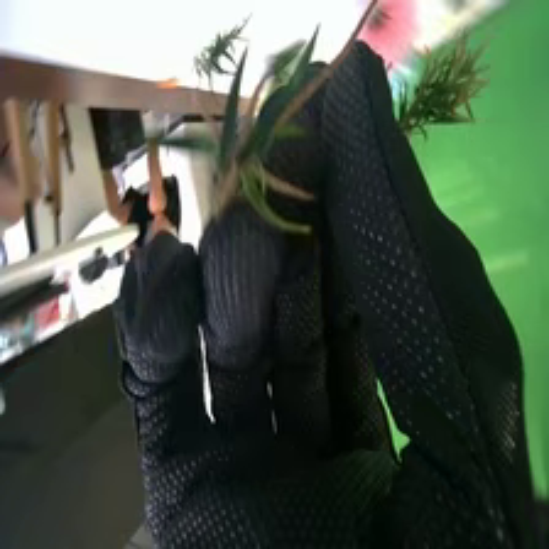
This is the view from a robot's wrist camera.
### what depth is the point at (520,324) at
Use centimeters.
around 104.9 centimeters

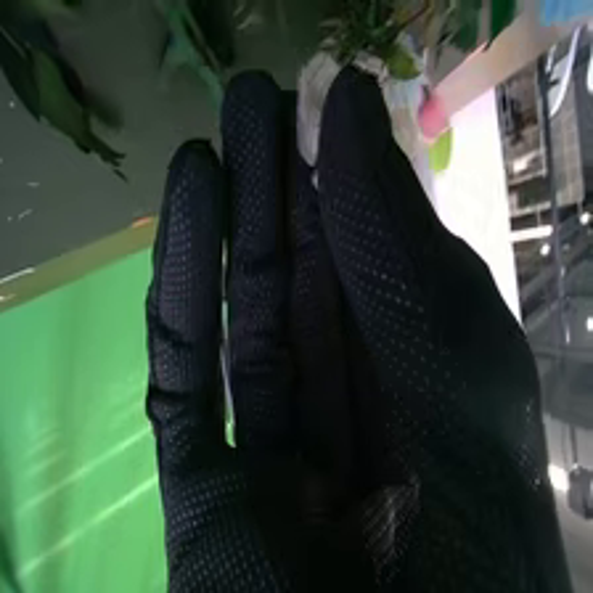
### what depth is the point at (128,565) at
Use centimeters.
around 112.9 centimeters

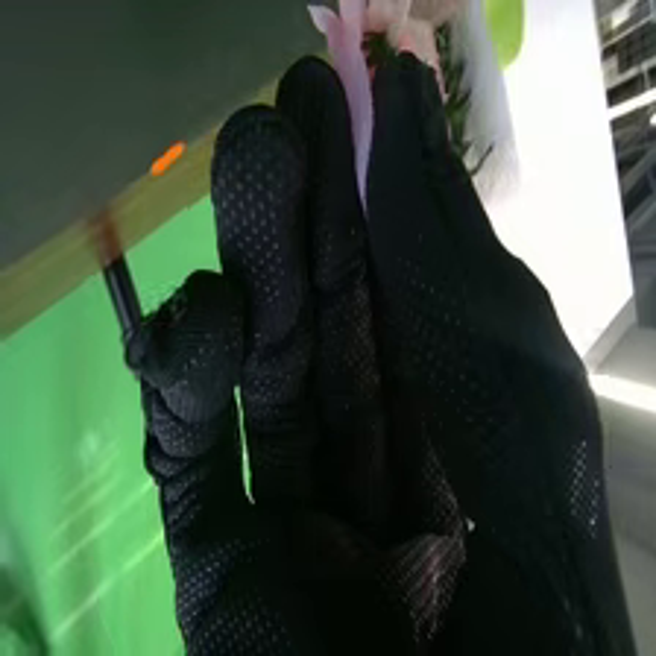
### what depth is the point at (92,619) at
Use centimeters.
around 106.7 centimeters

